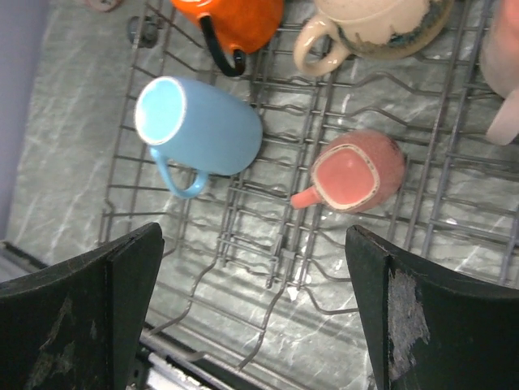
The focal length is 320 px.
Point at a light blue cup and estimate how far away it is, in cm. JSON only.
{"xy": [195, 125], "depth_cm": 25.9}
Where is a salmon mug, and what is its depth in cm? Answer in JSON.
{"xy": [355, 174], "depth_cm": 21.2}
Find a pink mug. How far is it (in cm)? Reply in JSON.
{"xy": [499, 49], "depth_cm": 21.1}
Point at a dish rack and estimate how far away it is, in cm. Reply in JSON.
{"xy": [253, 292], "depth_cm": 34.5}
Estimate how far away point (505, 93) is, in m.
0.241
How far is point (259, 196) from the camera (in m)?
0.341
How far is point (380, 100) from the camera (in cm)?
29.8
